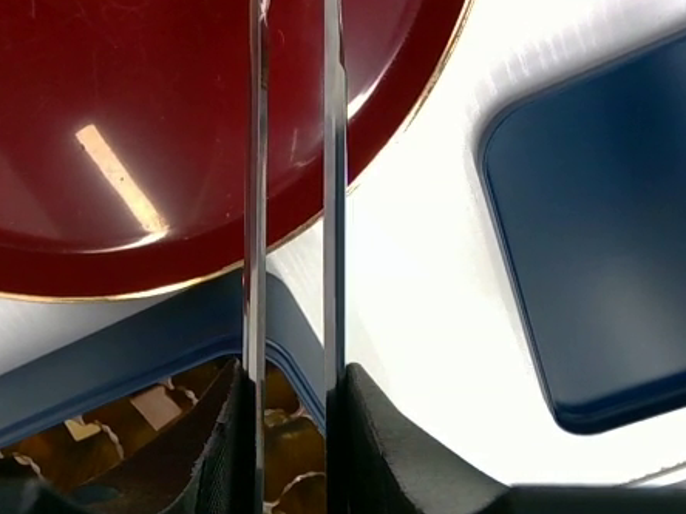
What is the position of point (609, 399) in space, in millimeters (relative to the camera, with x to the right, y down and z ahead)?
(140, 75, 321)

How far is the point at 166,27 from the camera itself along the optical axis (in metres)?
0.217

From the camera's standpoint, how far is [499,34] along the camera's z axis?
23.4cm

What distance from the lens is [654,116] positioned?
253 mm

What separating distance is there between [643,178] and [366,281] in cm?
12.5

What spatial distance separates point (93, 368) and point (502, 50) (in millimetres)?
206

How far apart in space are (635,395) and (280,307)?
0.656ft

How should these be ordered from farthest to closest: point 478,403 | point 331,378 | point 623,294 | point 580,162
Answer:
point 478,403
point 623,294
point 580,162
point 331,378

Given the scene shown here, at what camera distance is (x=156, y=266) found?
24.8 cm

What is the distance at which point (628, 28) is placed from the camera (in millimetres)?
237

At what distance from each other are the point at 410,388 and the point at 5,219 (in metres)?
0.203

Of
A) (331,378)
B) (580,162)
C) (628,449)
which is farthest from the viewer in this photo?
(628,449)

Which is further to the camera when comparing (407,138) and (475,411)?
(475,411)

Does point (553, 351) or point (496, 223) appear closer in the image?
point (496, 223)

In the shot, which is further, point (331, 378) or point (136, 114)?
point (136, 114)

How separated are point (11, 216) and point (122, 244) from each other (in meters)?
0.046

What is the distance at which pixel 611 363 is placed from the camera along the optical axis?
0.311m

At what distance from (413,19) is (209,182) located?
0.098 metres

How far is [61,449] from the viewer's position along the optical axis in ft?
0.892

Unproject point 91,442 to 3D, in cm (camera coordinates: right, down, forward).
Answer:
(-12.0, 8.9, 27.8)

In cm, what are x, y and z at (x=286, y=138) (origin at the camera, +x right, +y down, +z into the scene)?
(-2.2, -4.6, 23.7)

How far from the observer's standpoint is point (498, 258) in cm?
27.8

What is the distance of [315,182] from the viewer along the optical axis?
0.779ft
